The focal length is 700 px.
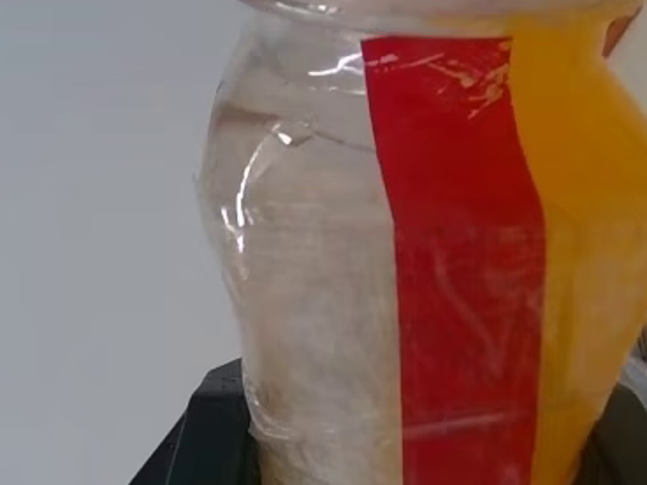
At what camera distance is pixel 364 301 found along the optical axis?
0.203ft

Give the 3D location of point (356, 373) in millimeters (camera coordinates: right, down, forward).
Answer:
(3, 12, 64)

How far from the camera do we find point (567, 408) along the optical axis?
2.55 inches

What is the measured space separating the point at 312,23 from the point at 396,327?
28 mm

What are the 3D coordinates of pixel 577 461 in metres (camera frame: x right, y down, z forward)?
(0.025, 0.022, 0.067)

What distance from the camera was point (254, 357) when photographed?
0.068m

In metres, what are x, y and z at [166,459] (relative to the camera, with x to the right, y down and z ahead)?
(-0.015, 0.021, 0.067)

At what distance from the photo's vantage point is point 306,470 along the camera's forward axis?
69 mm

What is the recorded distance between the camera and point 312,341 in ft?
0.212

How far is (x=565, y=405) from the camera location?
0.065 metres

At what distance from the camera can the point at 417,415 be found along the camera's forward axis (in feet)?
0.211

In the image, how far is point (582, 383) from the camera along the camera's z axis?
6.5 cm

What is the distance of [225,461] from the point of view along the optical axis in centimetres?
6.6
